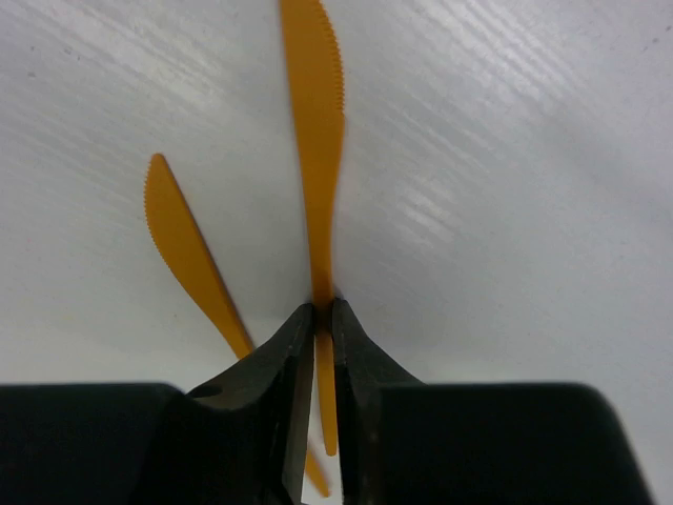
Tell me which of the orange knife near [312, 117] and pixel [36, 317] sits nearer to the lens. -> orange knife near [312, 117]
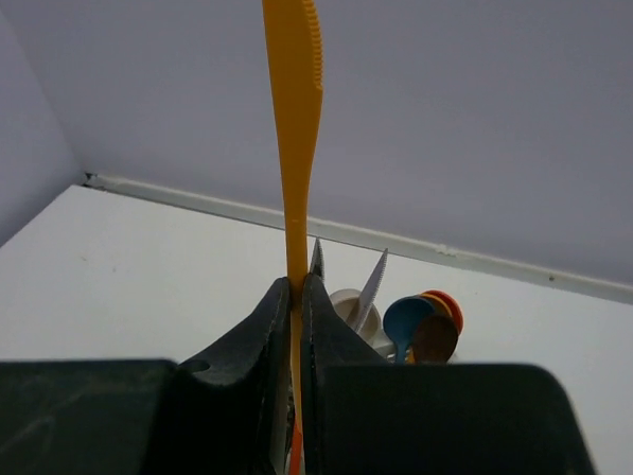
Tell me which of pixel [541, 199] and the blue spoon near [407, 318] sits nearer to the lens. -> blue spoon near [407, 318]
